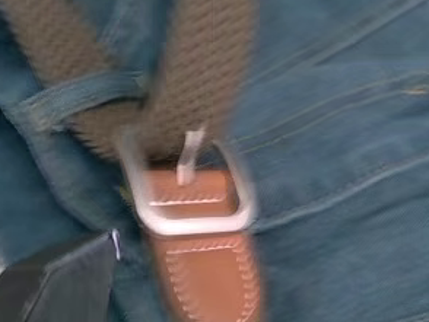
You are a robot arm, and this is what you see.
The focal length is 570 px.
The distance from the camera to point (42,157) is 19 centimetres.
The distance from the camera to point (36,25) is 21 centimetres.
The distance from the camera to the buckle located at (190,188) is 16 centimetres.
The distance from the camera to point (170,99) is 17 centimetres.
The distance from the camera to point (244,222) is 16 centimetres.
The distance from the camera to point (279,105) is 22 centimetres.
